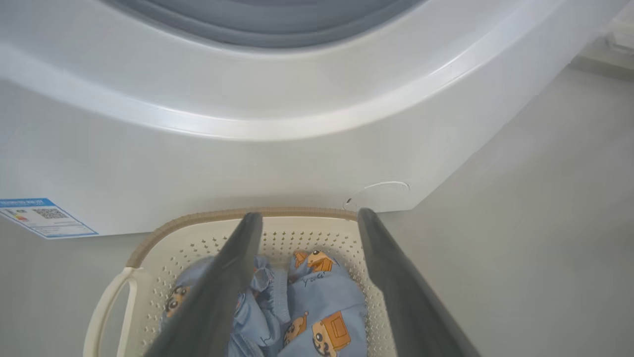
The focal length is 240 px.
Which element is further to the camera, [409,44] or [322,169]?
[322,169]

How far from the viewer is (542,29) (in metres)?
0.175

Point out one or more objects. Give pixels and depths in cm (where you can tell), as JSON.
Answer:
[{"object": "clothes", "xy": [322, 303], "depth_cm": 27.6}, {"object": "blue label sticker", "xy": [42, 218]}]

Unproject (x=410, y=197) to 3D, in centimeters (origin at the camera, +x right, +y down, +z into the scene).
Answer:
(16.3, 4.2, 42.1)

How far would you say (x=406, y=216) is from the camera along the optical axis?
466mm

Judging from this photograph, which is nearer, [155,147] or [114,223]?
[155,147]

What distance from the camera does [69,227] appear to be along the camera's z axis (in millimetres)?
298

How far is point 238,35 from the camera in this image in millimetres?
159

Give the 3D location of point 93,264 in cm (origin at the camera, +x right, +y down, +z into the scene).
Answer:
(-30.8, 12.6, 32.2)

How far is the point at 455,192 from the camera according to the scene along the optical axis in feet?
1.720

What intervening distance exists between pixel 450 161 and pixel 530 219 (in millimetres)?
371

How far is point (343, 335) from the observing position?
0.843 feet

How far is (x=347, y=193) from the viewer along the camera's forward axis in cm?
35.8

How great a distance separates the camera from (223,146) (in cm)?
21.8

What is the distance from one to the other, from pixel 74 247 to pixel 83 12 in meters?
0.352

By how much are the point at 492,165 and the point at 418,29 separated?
1.851ft

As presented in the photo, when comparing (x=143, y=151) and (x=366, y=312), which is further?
(x=366, y=312)

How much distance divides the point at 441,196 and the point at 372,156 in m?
0.309
